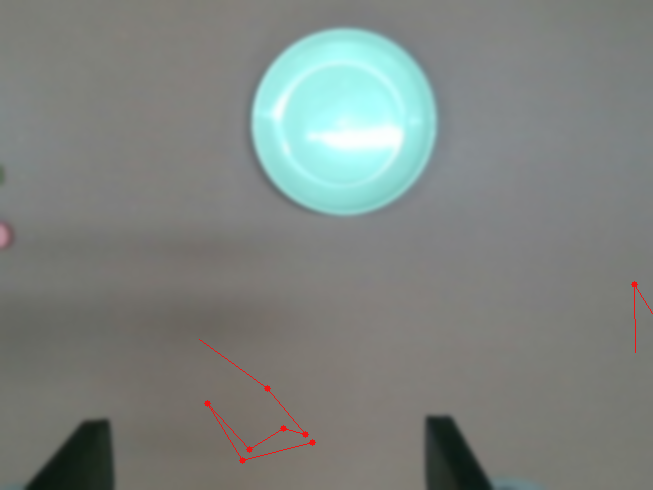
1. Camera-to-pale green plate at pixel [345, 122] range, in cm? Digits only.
59.0
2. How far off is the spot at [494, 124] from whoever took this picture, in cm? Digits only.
60.4
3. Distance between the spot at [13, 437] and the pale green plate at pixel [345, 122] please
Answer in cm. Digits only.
53.7
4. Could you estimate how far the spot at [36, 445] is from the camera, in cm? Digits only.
61.8
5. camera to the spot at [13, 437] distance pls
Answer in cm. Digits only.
61.6
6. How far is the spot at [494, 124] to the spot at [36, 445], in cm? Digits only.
65.4
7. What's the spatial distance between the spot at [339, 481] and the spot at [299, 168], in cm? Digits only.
37.6
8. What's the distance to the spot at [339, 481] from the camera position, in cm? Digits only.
64.4
